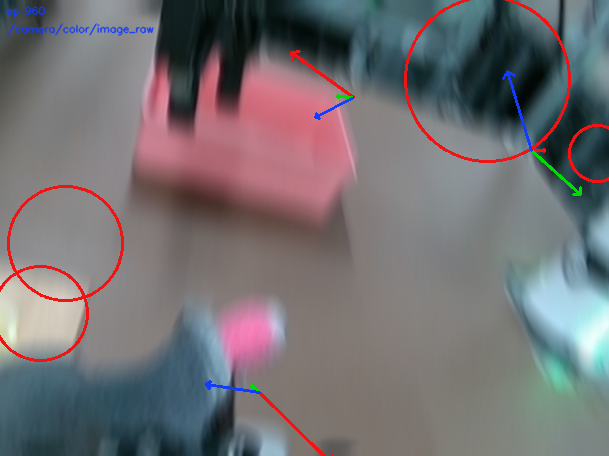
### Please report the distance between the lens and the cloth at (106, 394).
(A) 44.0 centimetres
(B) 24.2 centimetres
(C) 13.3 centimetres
C

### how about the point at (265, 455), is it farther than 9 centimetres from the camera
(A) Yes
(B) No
A

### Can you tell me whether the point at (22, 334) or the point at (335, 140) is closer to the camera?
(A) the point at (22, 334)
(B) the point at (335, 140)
A

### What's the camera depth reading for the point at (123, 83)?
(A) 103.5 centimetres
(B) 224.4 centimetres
A

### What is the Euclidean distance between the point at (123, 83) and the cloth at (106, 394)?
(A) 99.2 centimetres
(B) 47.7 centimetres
A

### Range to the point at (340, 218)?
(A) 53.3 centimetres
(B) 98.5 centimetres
B

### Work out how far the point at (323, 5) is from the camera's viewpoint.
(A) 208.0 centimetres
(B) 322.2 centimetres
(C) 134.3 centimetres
A

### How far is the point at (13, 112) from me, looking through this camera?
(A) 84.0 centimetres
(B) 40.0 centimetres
A

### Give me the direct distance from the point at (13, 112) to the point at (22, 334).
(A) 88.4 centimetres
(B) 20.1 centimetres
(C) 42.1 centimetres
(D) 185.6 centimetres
C

